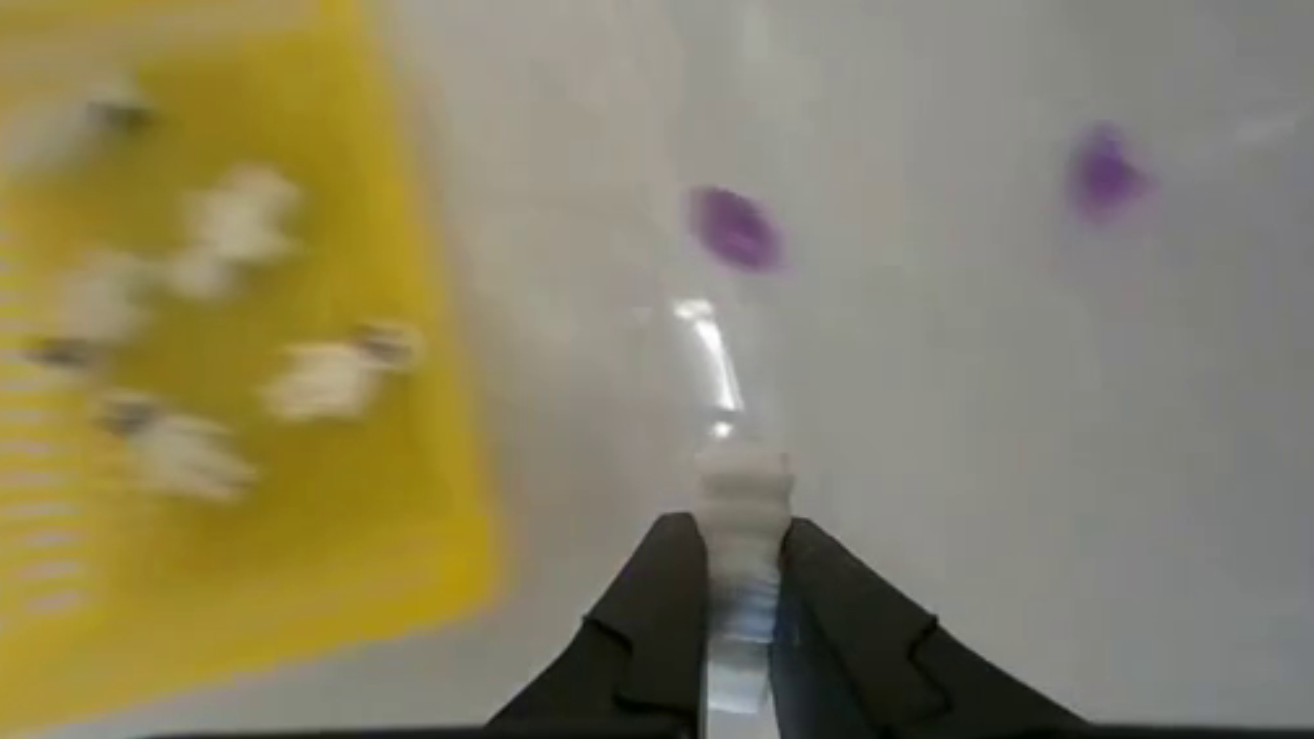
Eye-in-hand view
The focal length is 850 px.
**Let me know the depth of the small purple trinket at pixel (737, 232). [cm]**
about 21.2 cm

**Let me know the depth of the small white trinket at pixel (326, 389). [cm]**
about 19.2 cm

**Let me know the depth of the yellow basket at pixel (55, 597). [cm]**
about 18.0 cm

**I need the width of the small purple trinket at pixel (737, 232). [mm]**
about 16 mm

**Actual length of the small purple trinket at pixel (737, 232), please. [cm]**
about 2.7 cm

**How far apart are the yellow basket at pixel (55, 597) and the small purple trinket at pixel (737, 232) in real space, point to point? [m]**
about 0.175 m

